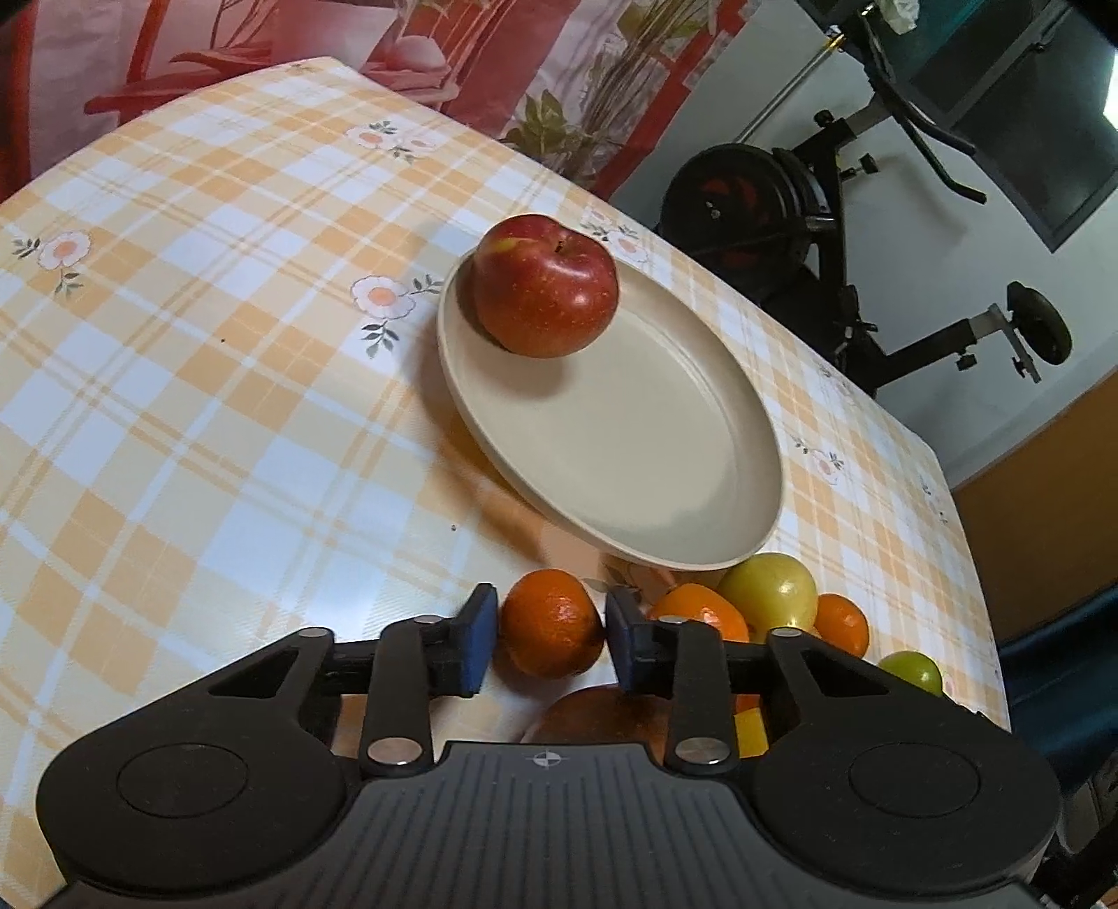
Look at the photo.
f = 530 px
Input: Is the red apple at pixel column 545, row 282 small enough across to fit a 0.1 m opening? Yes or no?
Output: Yes.
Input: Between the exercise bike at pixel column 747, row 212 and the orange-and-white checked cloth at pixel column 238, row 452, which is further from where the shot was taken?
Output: The exercise bike.
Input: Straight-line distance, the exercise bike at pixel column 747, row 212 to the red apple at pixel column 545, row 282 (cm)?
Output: 126.6 cm.
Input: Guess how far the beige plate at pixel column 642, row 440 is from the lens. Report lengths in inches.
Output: 10.0 in.
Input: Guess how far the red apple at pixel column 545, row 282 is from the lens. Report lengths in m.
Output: 0.196 m.
